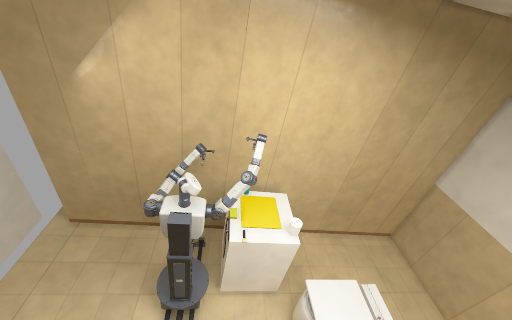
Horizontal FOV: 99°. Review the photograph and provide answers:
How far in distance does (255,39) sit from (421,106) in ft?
5.405

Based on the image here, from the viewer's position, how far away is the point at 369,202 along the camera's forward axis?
2.778 metres

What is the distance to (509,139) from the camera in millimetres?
2028

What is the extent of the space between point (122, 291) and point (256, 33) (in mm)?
2541

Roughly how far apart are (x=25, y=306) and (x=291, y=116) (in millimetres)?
2796

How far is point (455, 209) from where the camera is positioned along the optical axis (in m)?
2.418

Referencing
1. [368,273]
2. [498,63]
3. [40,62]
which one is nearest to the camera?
[40,62]

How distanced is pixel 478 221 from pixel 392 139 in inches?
46.47

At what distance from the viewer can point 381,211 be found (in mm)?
2907

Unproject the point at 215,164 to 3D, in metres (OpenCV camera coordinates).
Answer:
(-0.411, 0.046, 2.226)

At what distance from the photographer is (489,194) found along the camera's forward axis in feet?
7.000

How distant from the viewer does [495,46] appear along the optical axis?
1773 mm

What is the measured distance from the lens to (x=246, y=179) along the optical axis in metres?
1.545

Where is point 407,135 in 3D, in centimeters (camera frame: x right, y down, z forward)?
(153.3, -24.8, 221.8)

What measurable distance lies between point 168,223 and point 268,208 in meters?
1.022

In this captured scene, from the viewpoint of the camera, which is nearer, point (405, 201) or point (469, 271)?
point (469, 271)

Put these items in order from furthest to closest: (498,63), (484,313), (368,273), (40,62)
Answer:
(368,273) > (484,313) > (498,63) > (40,62)

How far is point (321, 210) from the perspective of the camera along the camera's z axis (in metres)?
2.791

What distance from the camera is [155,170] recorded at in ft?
7.241

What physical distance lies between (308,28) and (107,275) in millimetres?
2838

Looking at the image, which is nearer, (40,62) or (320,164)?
(40,62)

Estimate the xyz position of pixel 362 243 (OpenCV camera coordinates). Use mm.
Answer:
(1488, 1166, 3062)

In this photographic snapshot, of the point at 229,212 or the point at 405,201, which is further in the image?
the point at 405,201
